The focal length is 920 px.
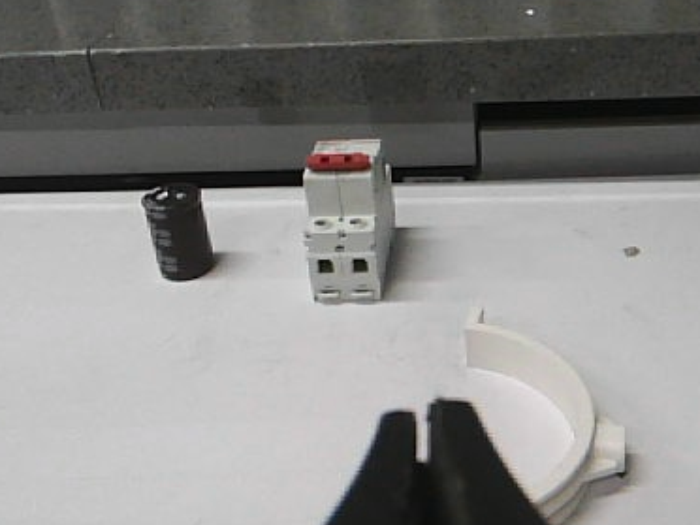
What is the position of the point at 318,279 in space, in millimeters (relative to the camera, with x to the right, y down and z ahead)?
(-15, 8, 470)

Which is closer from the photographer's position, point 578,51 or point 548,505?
point 548,505

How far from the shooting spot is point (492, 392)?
0.403 metres

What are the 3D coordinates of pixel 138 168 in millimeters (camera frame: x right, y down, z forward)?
(-137, -62, 616)

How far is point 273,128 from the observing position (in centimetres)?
58.1

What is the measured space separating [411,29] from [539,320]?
0.673 feet

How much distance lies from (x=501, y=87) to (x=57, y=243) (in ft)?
0.910

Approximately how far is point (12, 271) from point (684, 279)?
36.7 centimetres

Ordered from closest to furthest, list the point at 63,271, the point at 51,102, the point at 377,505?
1. the point at 377,505
2. the point at 63,271
3. the point at 51,102

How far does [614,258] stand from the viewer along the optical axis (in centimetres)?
48.4

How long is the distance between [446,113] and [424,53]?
1.86 inches

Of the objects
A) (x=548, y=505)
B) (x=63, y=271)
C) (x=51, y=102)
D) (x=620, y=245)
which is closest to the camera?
(x=548, y=505)

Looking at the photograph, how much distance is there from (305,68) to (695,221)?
0.791ft

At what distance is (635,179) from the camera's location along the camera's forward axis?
1.823 ft

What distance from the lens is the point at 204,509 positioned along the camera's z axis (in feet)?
1.194

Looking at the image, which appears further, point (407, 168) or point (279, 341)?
point (407, 168)

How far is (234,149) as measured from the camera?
1.948 ft

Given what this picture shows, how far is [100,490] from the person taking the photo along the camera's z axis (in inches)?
14.95

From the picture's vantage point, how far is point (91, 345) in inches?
18.45

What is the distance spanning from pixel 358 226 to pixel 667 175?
0.715 ft

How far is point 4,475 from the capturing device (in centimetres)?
39.4

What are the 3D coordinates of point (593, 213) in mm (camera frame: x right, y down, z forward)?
(141, -28, 527)

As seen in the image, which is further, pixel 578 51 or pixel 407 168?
pixel 407 168
